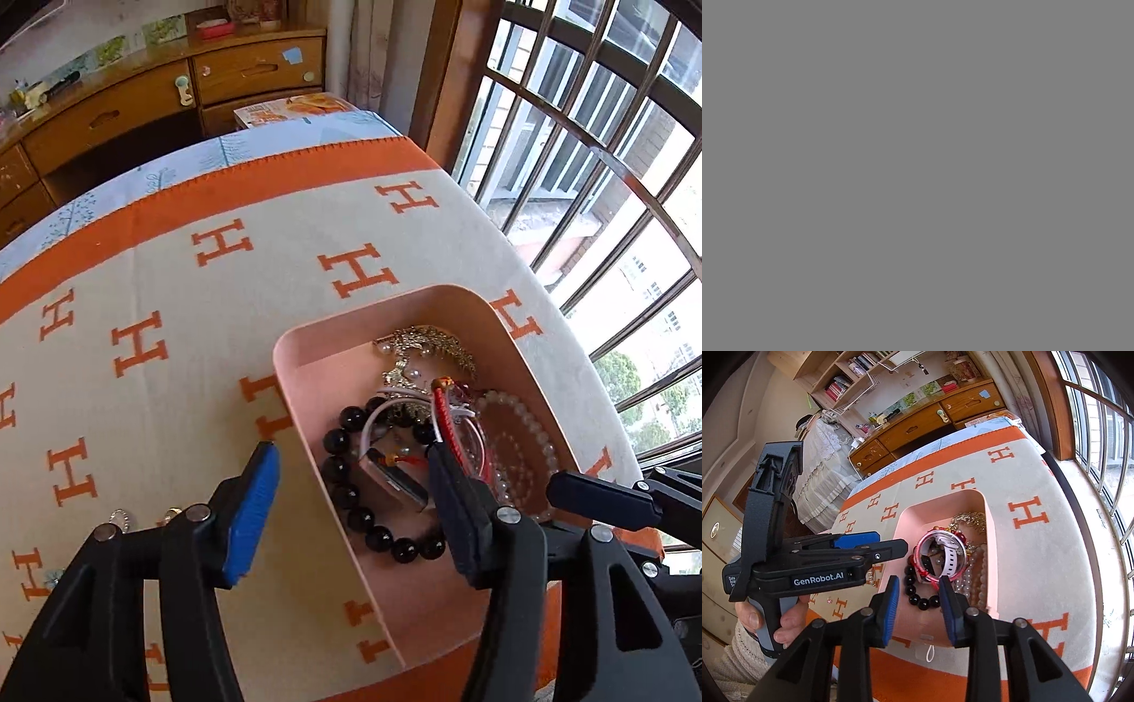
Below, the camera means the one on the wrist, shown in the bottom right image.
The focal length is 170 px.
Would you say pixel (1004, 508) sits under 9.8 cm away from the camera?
no
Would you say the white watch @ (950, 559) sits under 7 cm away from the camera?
no
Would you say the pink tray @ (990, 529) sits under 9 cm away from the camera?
no
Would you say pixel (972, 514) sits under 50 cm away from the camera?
yes
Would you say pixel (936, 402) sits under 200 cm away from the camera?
yes
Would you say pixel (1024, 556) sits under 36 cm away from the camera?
yes
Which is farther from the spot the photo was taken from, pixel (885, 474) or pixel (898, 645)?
pixel (885, 474)
